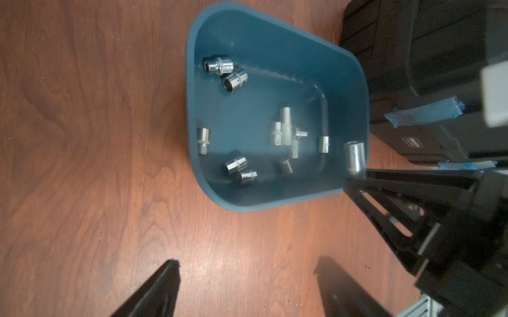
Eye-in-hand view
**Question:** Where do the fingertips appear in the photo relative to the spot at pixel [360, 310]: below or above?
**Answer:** above

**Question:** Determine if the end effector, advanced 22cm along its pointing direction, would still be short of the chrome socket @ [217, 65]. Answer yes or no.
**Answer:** no

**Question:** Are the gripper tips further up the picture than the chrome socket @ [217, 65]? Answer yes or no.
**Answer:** no

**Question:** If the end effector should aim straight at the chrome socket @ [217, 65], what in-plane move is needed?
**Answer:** left 3.6cm, then up 8.7cm

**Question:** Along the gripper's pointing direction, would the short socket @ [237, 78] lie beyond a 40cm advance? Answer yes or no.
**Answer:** no

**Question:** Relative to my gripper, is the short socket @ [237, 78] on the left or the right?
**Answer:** left

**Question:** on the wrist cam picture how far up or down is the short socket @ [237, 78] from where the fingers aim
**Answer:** up 7.5cm

